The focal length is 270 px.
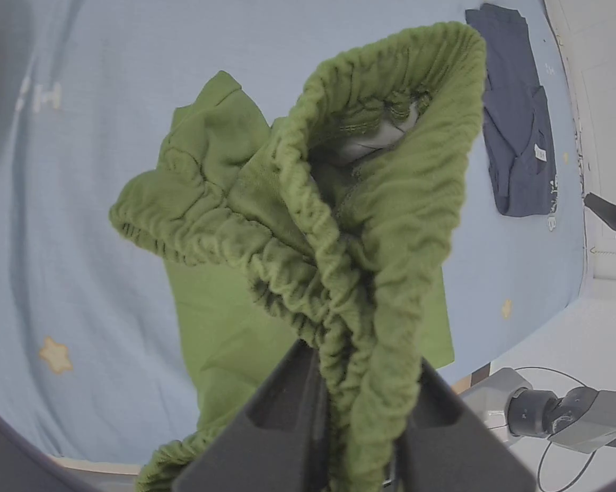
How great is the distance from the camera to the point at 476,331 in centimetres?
39.1

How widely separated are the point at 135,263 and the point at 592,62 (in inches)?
42.72

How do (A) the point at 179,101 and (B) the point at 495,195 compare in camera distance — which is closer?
(A) the point at 179,101

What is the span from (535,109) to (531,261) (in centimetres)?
31.2

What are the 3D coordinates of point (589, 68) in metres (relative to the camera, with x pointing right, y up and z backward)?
(0.792, 0.461, -0.414)

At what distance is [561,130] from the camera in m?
0.46

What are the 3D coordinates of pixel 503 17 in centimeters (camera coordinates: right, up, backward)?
(39.3, 45.2, -34.1)

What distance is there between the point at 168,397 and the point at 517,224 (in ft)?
1.84

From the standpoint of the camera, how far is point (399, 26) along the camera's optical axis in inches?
11.47

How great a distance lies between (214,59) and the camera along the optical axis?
232 millimetres

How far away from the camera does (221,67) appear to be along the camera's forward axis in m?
0.24

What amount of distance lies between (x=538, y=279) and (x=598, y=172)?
0.42 m

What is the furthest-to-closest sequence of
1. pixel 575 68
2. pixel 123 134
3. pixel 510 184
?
1. pixel 575 68
2. pixel 510 184
3. pixel 123 134

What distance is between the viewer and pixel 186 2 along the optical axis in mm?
211

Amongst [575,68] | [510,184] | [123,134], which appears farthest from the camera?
[575,68]

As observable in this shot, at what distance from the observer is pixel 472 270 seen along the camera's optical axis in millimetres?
373

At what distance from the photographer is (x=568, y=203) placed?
48.0 cm

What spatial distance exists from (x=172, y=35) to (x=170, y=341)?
0.30 meters

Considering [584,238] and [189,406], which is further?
[584,238]

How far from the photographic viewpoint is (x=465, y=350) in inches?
15.21

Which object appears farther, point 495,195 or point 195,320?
point 495,195

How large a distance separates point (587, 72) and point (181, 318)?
41.74 inches

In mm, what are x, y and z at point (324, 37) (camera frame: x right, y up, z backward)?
(12, 241, -263)
